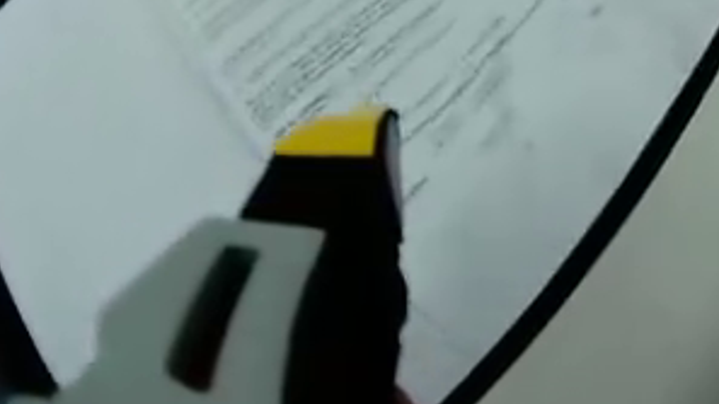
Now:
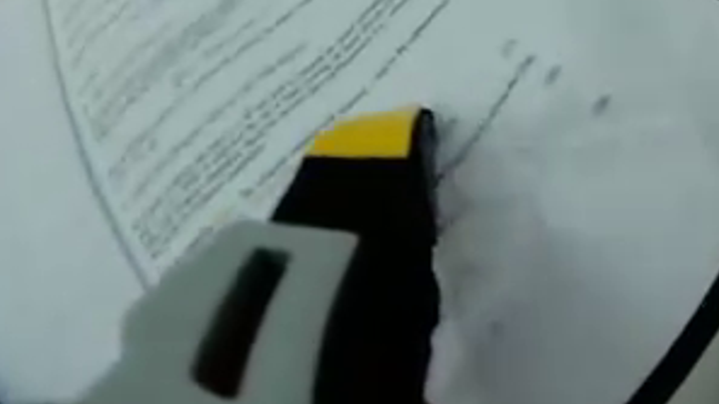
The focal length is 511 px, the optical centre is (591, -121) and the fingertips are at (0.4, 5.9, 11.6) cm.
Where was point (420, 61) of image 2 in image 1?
out of view
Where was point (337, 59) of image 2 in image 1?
out of view
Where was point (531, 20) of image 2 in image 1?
out of view
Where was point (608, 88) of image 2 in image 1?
[597, 11]
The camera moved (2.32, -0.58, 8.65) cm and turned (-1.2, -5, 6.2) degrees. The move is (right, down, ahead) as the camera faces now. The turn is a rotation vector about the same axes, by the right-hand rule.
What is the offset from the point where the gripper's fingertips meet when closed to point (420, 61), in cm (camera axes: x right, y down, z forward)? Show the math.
Same point in image 1: out of view, so can't triangulate
Depth ≈ 13.2 cm
Right of the camera ≈ -4.8 cm
Down from the camera ≈ 5.1 cm
From the fingertips = (right, down, depth) − fingertips = (-4.8, 5.1, 13.2) − (0.4, 5.9, 11.6) = (-5.2, -0.8, 1.6) cm
Is that point where the fingertips would close? no
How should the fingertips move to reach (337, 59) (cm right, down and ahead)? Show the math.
Same point in image 1: out of view, so can't triangulate
Depth ≈ 13.0 cm
Right of the camera ≈ -7.4 cm
Down from the camera ≈ 5.3 cm
From the fingertips = (right, down, depth) − fingertips = (-7.4, 5.3, 13.0) − (0.4, 5.9, 11.6) = (-7.8, -0.6, 1.4) cm
Is that point where the fingertips would close? no
